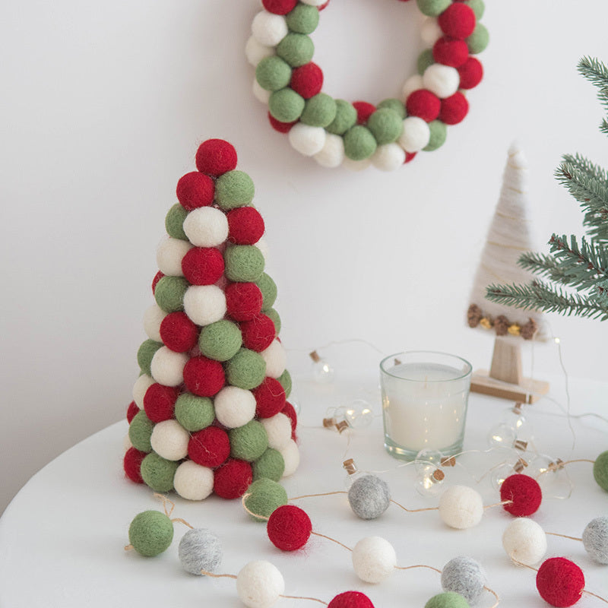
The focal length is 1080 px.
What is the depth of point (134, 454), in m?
0.67
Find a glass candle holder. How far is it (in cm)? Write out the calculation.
Location: (424, 403)
Edge pixels: (413, 459), (428, 351)
Apparent size = √((428 - 413)² + (459 - 351)²) = 109 px
Real size ≈ 7.2 cm
Depth = focal length · real size / apparent size = 1080 · 7.2 / 109 = 71.3 cm
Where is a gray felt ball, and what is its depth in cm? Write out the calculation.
Location: (368, 497)
Edge pixels: (365, 518), (373, 475)
Apparent size = √((373 - 365)² + (518 - 475)²) = 44 px
Real size ≈ 2.6 cm
Depth = focal length · real size / apparent size = 1080 · 2.6 / 44 = 63.8 cm
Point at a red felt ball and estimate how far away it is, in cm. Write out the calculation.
Location: (289, 527)
Edge pixels: (286, 505), (291, 550)
Apparent size = √((291 - 286)² + (550 - 505)²) = 45 px
Real size ≈ 2.5 cm
Depth = focal length · real size / apparent size = 1080 · 2.5 / 45 = 60.0 cm
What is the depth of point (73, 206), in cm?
88.0
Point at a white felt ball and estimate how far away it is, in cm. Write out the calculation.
Location: (524, 541)
Edge pixels: (511, 521), (538, 562)
Apparent size = √((538 - 511)² + (562 - 521)²) = 49 px
Real size ≈ 2.6 cm
Depth = focal length · real size / apparent size = 1080 · 2.6 / 49 = 57.3 cm
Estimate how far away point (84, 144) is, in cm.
86.4
